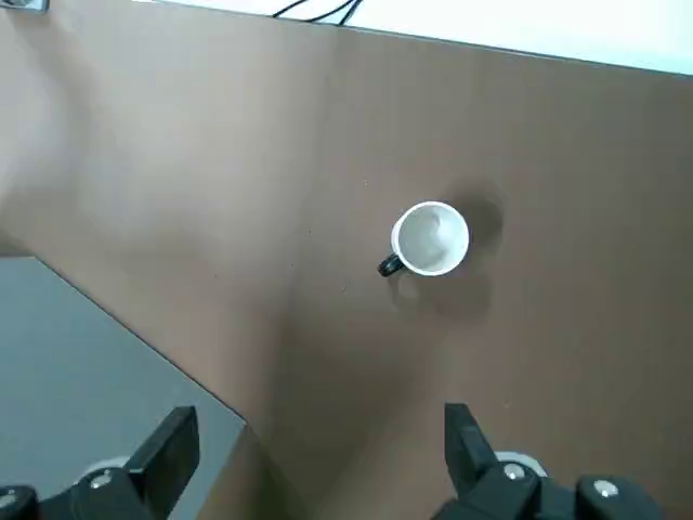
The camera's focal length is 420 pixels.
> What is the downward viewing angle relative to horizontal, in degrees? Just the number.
88
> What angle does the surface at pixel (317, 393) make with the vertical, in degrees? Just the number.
90
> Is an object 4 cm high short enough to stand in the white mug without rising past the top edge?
Yes.
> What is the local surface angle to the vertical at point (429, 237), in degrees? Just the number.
87
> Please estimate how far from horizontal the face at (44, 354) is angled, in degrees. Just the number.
88
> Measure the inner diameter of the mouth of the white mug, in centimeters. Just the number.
9
